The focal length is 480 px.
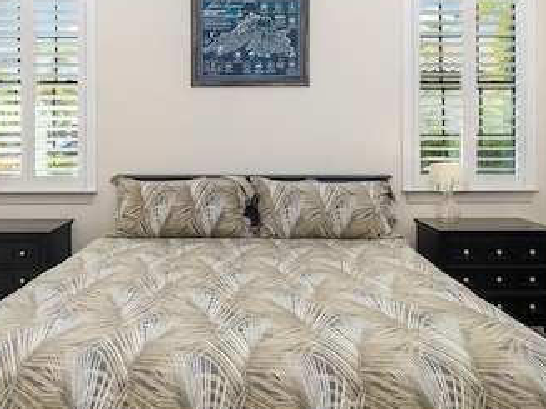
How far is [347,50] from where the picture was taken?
3.42m

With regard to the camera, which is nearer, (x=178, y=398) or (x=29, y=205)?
(x=178, y=398)

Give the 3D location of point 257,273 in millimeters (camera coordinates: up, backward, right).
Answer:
(-305, -2247, -77)

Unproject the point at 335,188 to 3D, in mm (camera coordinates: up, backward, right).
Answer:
(110, -3031, 382)

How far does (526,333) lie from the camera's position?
1.62 m

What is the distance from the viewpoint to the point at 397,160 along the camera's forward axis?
139 inches

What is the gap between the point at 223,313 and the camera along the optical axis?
173 centimetres

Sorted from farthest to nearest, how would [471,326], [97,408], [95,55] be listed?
1. [95,55]
2. [471,326]
3. [97,408]

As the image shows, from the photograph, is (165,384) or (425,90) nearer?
(165,384)

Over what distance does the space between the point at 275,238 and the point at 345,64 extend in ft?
4.58

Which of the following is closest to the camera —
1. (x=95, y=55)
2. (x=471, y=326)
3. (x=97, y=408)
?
(x=97, y=408)

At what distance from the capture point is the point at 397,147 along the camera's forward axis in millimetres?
3518

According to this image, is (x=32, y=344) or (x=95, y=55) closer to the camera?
(x=32, y=344)

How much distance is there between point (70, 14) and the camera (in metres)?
3.24

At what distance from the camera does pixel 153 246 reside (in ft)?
8.90

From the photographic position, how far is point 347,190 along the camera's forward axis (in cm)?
303

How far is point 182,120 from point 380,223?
1539mm

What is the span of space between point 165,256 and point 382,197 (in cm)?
142

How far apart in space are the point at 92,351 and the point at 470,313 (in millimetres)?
1237

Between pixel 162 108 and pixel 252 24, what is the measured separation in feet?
2.91

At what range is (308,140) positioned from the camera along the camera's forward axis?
11.4 ft

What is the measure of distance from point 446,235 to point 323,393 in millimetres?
2062

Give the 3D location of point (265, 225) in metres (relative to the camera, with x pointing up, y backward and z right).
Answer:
(-0.12, -3.02, -0.05)
